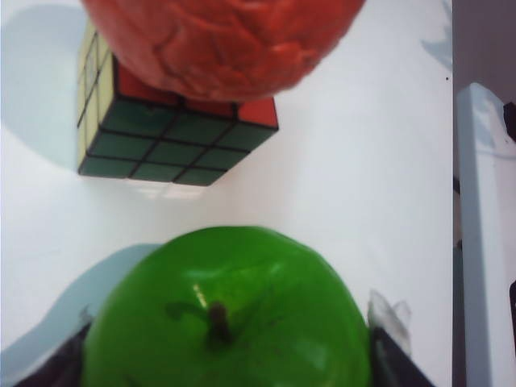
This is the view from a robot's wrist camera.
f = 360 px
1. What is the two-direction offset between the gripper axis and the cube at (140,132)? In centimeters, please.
The gripper should go 3.1 cm to the left and 4.0 cm up.
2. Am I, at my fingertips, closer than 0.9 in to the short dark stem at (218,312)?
yes
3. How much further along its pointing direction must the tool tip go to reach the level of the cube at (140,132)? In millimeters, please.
47 mm or so.
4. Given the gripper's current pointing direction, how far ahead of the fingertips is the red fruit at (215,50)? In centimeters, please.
That'd be 1.3 cm.
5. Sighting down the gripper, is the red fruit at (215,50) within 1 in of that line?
no
